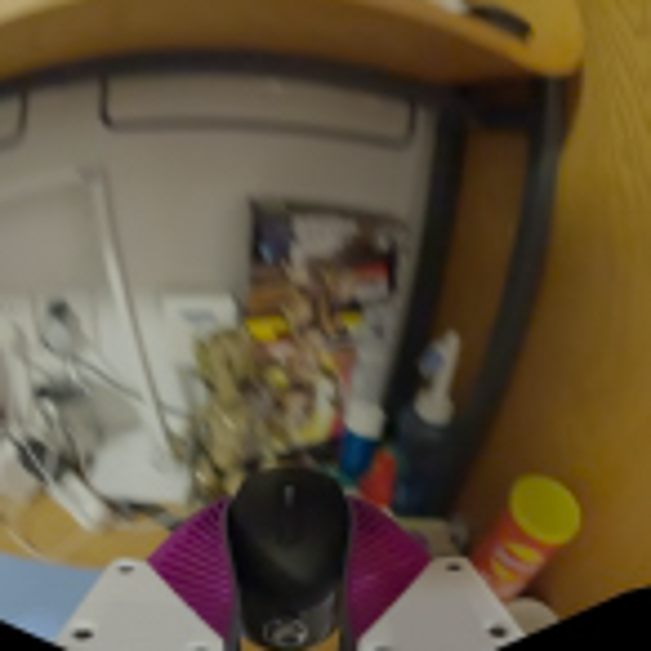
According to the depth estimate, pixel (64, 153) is 364mm from the camera.
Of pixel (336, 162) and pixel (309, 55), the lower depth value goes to pixel (309, 55).
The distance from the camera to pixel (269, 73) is 286mm.
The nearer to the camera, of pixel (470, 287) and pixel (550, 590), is pixel (550, 590).
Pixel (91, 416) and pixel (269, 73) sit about 465mm from each other.
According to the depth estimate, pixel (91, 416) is 447mm from the camera.
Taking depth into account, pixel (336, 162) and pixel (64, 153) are 344mm apart.
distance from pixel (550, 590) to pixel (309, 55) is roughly 558mm
